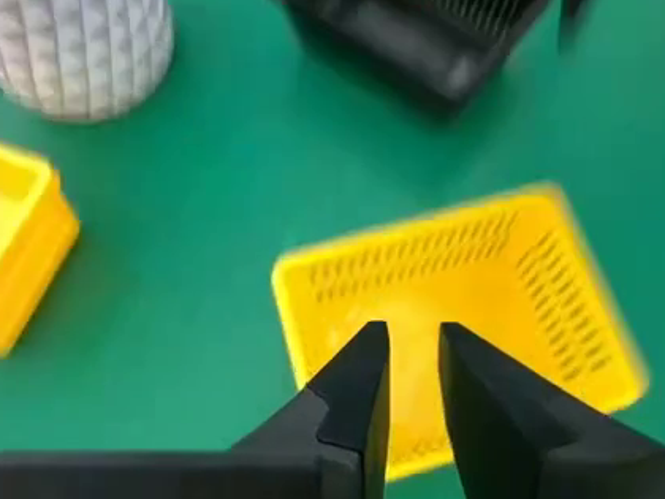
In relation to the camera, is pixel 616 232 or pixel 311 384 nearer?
pixel 311 384

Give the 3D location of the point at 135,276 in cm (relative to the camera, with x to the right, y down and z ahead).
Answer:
(-12.3, 1.7, 32.9)

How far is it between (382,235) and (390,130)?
0.12 metres

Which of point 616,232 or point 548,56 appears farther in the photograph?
point 548,56

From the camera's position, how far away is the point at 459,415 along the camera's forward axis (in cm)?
8.3

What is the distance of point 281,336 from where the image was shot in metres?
0.31

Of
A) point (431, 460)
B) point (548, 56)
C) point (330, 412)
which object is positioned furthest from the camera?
point (548, 56)

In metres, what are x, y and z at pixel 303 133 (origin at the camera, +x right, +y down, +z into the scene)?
(-0.020, -0.080, 0.359)

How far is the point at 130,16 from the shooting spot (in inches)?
12.67

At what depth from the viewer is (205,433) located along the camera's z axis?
29.1 cm

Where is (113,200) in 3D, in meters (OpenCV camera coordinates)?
(-0.145, -0.033, 0.349)

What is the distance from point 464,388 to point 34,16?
12.23 inches

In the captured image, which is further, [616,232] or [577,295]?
[616,232]

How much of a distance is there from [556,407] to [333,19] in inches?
12.54

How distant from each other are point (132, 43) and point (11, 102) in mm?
118

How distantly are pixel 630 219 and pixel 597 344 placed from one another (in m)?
0.12

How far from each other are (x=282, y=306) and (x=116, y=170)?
0.596 feet

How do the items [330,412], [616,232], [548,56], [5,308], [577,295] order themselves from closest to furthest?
[330,412]
[577,295]
[5,308]
[616,232]
[548,56]

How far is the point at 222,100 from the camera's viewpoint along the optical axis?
14.68 inches

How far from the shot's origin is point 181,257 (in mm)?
331

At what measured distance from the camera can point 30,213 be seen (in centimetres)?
27.8

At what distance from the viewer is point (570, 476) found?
1.89 inches

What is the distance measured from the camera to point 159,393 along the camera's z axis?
0.30m
